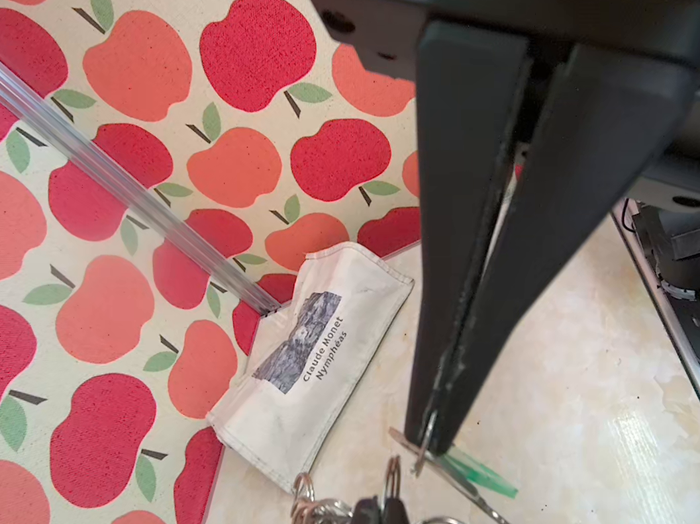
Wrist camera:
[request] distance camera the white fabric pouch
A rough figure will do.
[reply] 685 mm from the camera.
